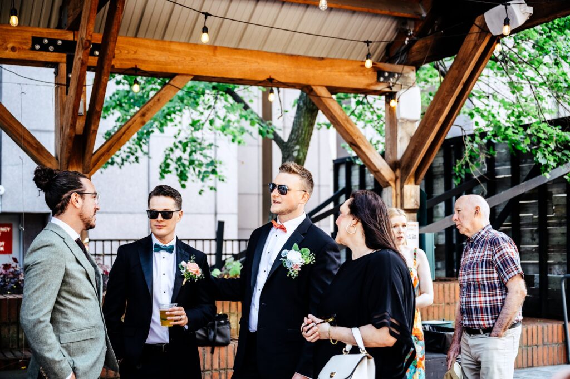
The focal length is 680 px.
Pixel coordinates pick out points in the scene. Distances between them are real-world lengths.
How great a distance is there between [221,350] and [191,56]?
314cm

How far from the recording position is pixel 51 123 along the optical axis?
13305 mm

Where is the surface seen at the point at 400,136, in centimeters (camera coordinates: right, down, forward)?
(141, -65, 828)

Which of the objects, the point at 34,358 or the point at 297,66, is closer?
the point at 34,358

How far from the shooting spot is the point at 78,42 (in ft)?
19.2

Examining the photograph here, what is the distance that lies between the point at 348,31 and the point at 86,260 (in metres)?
5.52

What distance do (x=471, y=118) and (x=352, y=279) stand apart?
661 centimetres

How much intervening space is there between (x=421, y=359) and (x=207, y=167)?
6.86 meters

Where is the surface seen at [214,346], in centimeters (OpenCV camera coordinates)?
(-60, 134, 575)

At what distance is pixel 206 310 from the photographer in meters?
3.99

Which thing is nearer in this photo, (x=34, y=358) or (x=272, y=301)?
(x=34, y=358)

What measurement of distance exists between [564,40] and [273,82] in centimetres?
413

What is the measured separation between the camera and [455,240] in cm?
997

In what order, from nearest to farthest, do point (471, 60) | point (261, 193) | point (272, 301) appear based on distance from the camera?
point (272, 301) < point (471, 60) < point (261, 193)

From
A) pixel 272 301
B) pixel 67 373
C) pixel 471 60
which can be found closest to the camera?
pixel 67 373

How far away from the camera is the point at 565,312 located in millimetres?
7652

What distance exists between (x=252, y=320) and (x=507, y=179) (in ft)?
20.8

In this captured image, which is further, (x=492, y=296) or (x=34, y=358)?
(x=492, y=296)

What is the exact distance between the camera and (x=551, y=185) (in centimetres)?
855

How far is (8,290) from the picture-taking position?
7277 millimetres

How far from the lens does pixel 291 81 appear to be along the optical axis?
7738mm

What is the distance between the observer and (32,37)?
6.61 metres

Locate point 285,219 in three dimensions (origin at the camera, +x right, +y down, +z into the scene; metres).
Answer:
(0.00, 0.18, 3.97)
